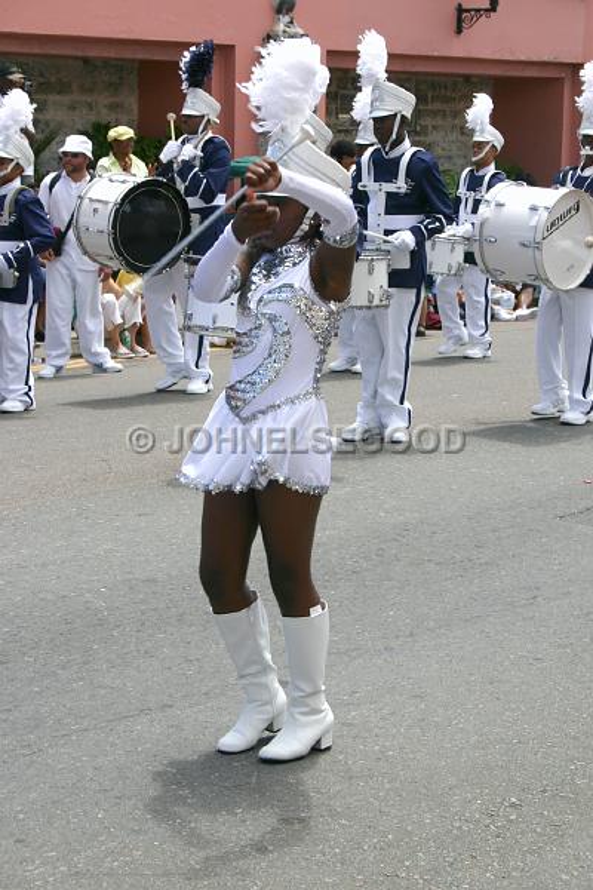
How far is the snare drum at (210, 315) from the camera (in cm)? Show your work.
Opposite edges: (185, 315), (237, 315)
Actual span: about 33.0 cm
Span in the image = 237 - 185 = 52 px
Focal length: about 1610 px
Distance = focal length * actual span / span in the image = 1610 * 33.0 / 52 = 1021.7 cm
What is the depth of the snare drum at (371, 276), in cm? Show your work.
Opposite edges: (368, 251), (368, 308)
Actual span: about 32.2 cm
Span in the image = 308 - 251 = 57 px
Distance = focal length * actual span / span in the image = 1610 * 32.2 / 57 = 909.5 cm
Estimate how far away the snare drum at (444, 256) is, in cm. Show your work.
Opposite edges: (445, 234), (445, 276)
Actual span: about 30.4 cm
Span in the image = 276 - 234 = 42 px
Distance = focal length * actual span / span in the image = 1610 * 30.4 / 42 = 1165.3 cm
